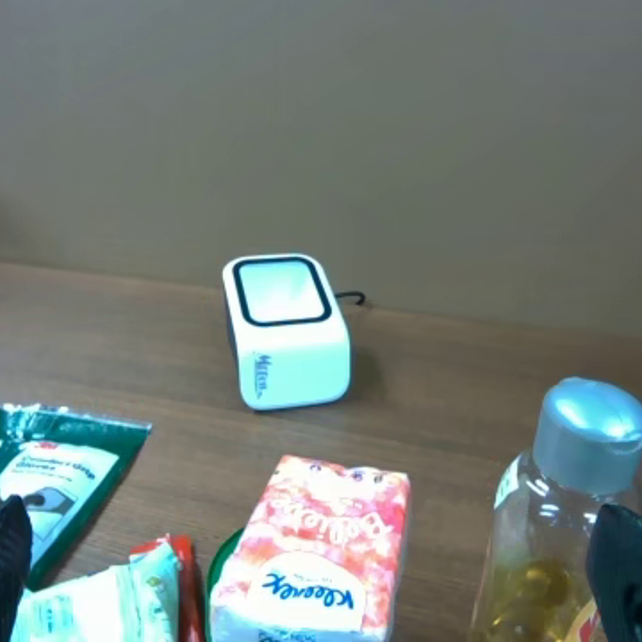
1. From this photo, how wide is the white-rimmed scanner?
About 9.1 cm
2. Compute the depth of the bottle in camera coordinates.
About 17.6 cm
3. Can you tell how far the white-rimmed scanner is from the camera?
About 44.3 cm
